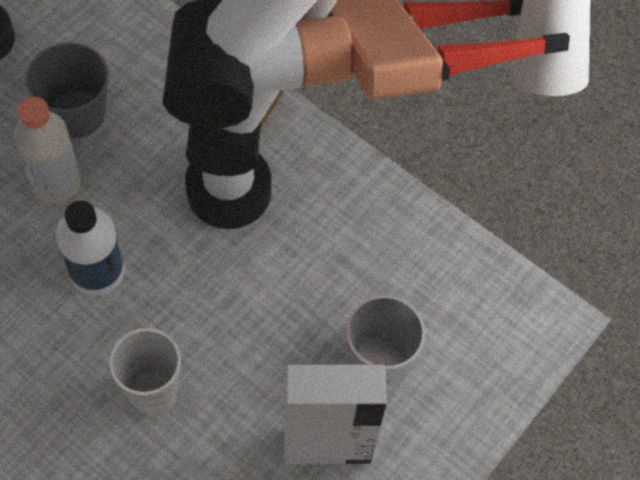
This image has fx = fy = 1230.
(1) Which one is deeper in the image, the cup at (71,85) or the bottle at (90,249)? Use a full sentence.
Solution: Between the bottle at (90,249) and the cup at (71,85), the object deeper in the scene is the cup.
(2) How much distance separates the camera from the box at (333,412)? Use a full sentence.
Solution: Looking through the camera, the box at (333,412) is about 1.09m away.
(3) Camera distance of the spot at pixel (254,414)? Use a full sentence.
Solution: The spot at pixel (254,414) has a depth from the camera of 1.25m.
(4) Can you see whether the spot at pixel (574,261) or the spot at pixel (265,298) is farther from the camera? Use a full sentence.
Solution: Measured from the camera, the farther of the spot at pixel (574,261) and the spot at pixel (265,298) is the spot at pixel (574,261).
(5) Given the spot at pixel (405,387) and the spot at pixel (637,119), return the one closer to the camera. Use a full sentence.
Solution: From the camera's viewpoint, the closer of the spot at pixel (405,387) and the spot at pixel (637,119) is the spot at pixel (405,387).
